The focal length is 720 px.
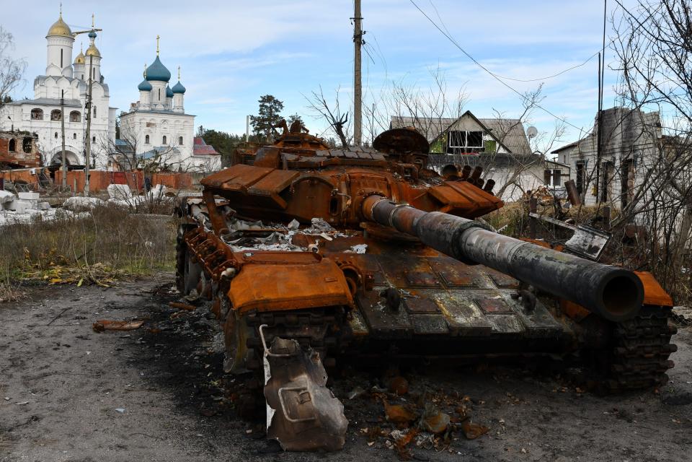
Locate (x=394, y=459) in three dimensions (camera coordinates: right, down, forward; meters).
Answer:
(0.31, 1.47, 4.60)

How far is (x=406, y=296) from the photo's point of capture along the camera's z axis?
5781mm

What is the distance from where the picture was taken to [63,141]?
142ft

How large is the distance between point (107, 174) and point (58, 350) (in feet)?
129

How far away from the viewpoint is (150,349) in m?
7.44

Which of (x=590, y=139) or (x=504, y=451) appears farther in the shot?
(x=590, y=139)

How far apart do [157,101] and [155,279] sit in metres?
64.4

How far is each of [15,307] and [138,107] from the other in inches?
2624

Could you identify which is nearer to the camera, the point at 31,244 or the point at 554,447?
the point at 554,447

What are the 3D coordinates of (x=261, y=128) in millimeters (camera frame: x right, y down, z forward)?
(-5293, -6374, 44781)

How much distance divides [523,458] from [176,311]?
18.9 feet

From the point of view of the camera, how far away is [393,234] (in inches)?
254

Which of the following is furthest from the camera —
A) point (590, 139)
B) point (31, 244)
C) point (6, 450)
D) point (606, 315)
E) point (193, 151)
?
point (193, 151)

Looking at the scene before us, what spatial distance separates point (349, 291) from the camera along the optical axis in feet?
16.1

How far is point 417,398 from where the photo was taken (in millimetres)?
5688

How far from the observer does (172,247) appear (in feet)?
47.5

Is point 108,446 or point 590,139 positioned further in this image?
point 590,139

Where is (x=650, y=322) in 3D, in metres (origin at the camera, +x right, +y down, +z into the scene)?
(2.40, 0.72, 5.65)

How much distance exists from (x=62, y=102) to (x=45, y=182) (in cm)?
738

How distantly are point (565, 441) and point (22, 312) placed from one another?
6.75 m

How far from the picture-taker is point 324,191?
6848 millimetres

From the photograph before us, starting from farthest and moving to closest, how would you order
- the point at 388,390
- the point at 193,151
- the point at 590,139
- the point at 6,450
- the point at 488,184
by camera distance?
the point at 193,151 → the point at 590,139 → the point at 488,184 → the point at 388,390 → the point at 6,450

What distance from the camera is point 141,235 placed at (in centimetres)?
1406
